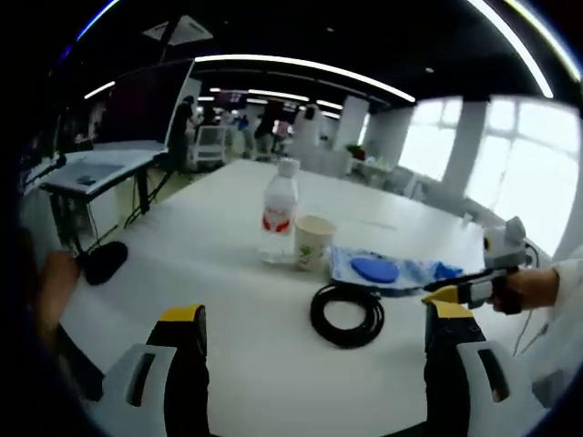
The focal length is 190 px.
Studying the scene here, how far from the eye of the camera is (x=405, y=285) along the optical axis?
33.9 centimetres

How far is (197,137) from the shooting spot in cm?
232.7

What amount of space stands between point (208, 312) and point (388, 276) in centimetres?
32.3

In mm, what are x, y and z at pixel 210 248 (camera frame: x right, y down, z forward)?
(-185, 46, 321)

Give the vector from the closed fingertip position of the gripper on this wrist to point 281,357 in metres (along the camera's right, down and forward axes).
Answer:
(-0.032, 0.103, 0.058)

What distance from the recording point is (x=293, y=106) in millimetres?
3017

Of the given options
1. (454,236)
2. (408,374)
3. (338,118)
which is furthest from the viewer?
(338,118)

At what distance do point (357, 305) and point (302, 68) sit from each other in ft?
18.07

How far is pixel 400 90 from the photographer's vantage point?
3.40 meters

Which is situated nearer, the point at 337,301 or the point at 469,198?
the point at 337,301

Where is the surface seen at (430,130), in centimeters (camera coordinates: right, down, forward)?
(249.6, -195.4, 312.9)

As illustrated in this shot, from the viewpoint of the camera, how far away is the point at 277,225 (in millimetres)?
299

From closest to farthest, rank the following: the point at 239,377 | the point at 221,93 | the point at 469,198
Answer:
the point at 239,377
the point at 469,198
the point at 221,93

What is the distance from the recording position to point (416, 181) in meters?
2.83

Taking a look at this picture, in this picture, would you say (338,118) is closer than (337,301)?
No

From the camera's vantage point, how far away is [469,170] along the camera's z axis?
2148 mm

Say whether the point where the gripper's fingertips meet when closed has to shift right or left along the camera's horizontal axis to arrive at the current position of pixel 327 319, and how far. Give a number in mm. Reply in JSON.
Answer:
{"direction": "right", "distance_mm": 26}

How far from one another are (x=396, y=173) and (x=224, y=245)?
3356mm

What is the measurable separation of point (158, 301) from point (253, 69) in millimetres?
5661

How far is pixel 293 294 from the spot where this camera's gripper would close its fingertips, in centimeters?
16.9

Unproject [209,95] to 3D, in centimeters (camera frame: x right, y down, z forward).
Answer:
(-298.3, -381.5, 418.9)

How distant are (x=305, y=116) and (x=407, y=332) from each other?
9.424 feet

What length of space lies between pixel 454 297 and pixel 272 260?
29.8cm

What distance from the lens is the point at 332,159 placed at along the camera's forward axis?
145.2 cm

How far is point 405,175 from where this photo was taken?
2.97 m

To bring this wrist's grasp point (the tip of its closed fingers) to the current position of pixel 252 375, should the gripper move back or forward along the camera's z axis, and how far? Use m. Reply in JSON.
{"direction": "forward", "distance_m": 0.028}

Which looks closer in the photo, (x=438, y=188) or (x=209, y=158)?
(x=209, y=158)
